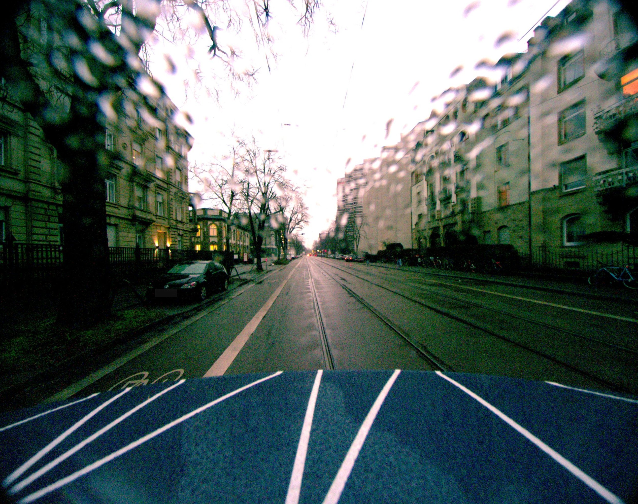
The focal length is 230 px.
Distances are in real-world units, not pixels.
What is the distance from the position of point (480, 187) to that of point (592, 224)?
9.73 metres

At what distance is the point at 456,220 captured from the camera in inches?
921

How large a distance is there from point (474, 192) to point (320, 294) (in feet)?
72.4

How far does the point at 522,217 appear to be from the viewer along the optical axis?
18.3 meters

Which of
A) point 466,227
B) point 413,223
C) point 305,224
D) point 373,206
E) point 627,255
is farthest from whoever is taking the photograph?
point 373,206

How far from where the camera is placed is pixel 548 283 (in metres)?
10.4

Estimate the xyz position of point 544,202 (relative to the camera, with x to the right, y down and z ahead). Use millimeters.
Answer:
(16240, -3553, 16477)

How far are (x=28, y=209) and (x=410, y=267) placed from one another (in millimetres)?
27186

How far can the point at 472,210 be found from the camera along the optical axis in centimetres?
2335

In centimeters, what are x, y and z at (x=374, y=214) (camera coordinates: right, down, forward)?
(1582, -1049, 6543)

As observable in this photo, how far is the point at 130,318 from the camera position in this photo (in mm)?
5810

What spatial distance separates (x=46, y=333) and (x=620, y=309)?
14.1m

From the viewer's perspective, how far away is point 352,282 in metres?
12.8

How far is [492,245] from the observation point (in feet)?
69.9

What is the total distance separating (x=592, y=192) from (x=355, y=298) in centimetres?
1713

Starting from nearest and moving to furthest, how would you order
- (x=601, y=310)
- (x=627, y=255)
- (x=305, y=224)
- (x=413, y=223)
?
(x=601, y=310), (x=627, y=255), (x=413, y=223), (x=305, y=224)

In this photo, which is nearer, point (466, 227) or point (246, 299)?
point (246, 299)

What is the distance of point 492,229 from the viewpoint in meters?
21.3

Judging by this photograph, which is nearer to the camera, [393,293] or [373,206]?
[393,293]

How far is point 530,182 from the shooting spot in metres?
17.6

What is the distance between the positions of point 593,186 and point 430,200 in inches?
741

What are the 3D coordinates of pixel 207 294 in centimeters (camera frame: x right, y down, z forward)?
(-426, 164, 875)
